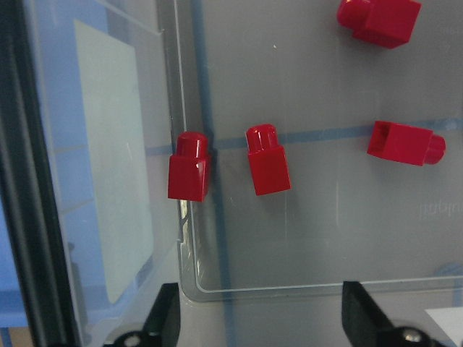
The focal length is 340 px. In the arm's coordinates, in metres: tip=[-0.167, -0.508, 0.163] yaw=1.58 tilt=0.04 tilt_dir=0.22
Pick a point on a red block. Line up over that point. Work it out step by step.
Red block: pixel (265, 155)
Where the gripper would land: (246, 207)
Gap right in the image ≈ 0.016 m
Gap up in the image ≈ 0.055 m
Image right, in the arm's axes = (cos(yaw), sin(yaw)) = (cos(1.58), sin(1.58)) = (-0.009, 1.000)
Image up, in the arm's axes = (-sin(yaw), cos(yaw)) = (-1.000, -0.009)
Move = gap right × image right + gap up × image up = 0.016 × (-0.009, 1.000) + 0.055 × (-1.000, -0.009) = (-0.055, 0.016) m
Goal = tip + move = (-0.167, -0.508) + (-0.055, 0.016) = (-0.222, -0.492) m
Length of the move = √((-0.055)² + 0.016²) = 0.057 m
Lined up to begin with (within 0.02 m)? 0.057 ≥ 0.02, so no
